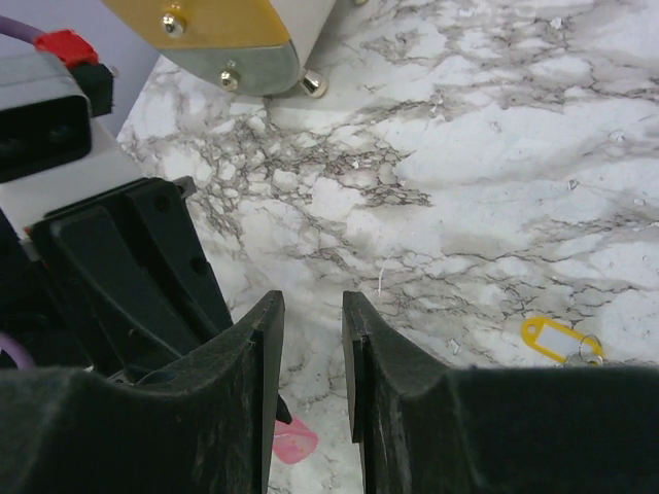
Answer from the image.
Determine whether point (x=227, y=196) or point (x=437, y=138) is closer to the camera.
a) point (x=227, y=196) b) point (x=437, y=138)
b)
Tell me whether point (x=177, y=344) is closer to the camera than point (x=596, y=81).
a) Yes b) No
a)
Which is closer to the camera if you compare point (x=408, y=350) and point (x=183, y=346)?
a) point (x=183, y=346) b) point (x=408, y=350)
b)
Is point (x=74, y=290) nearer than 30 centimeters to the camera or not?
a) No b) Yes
b)
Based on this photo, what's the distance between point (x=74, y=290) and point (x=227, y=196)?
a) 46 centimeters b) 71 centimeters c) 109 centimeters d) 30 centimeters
d)
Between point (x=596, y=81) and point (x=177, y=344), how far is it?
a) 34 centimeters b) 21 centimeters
a)
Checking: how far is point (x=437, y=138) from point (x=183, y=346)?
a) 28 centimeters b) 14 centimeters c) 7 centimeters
a)
